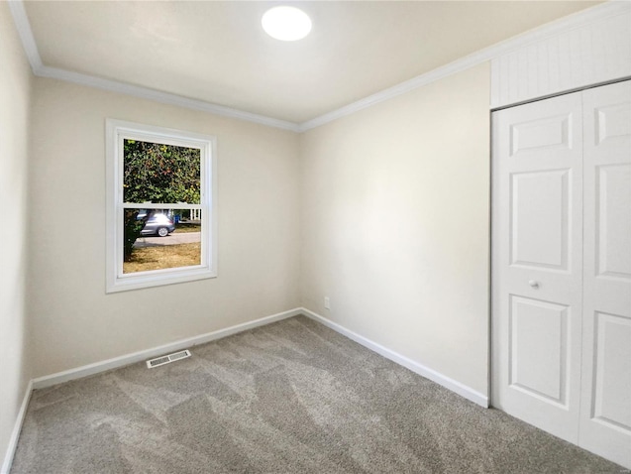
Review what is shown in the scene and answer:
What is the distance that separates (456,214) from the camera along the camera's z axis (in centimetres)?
217

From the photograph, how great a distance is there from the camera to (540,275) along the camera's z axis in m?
1.81

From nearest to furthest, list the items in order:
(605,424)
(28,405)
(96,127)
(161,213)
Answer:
(605,424) < (28,405) < (96,127) < (161,213)

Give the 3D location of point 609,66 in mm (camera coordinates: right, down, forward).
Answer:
(1554, -897, 1523)

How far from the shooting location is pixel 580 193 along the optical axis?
1.64 m

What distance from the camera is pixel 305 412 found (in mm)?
1990

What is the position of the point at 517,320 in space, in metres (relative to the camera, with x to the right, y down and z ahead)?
(1.34, 0.55, 1.91)

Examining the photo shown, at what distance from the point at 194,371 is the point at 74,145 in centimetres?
210

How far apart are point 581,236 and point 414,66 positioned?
1588 millimetres

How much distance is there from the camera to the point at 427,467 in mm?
1563

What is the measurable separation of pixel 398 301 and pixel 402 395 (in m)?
0.75

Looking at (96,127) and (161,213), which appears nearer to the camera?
(96,127)

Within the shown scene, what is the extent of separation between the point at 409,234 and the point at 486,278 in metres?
0.68

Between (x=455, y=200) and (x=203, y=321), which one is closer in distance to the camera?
(x=455, y=200)

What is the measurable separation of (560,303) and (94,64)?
11.7ft

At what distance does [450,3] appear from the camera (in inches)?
59.7

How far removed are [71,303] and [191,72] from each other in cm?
210

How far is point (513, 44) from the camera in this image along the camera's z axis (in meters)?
1.83

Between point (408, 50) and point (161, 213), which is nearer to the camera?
point (408, 50)

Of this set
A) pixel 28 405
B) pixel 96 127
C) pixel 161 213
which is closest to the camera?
pixel 28 405

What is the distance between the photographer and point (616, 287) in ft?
5.07

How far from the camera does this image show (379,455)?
64.5 inches

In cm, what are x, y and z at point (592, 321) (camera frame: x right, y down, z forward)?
(156, 48, 163)
